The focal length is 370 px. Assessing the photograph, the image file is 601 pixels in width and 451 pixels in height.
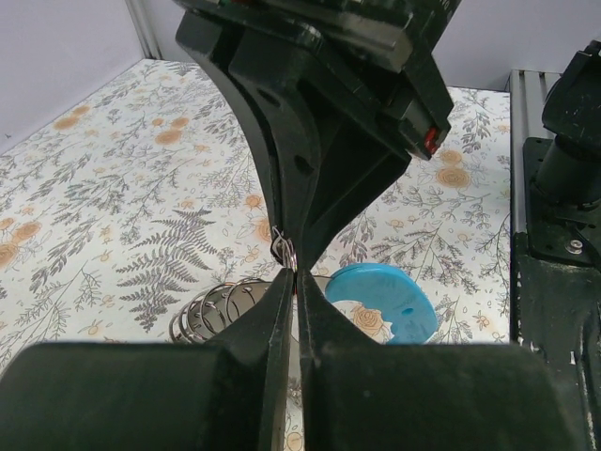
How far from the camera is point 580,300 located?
0.311 meters

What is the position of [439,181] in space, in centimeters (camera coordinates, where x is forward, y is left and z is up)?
(43.4, -16.3, 5.8)

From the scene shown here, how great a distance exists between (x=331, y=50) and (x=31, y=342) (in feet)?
1.229

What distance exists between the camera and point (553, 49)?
0.569 meters

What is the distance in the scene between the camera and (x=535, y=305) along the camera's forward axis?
313mm

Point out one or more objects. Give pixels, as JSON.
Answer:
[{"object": "keyring", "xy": [290, 252]}]

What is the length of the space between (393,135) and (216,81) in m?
0.066

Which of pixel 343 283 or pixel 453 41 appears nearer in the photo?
pixel 343 283

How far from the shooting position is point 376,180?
0.170 m

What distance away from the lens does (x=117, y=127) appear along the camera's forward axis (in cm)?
57.8

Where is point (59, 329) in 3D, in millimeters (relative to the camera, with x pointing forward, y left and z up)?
(333, 224, -91)

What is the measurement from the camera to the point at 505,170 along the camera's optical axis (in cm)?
43.8

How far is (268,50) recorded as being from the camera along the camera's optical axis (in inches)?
3.59

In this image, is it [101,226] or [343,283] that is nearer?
[343,283]

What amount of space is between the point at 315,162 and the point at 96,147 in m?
0.536

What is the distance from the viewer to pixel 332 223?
6.99 inches

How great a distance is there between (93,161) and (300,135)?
0.509 meters

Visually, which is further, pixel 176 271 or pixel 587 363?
pixel 176 271
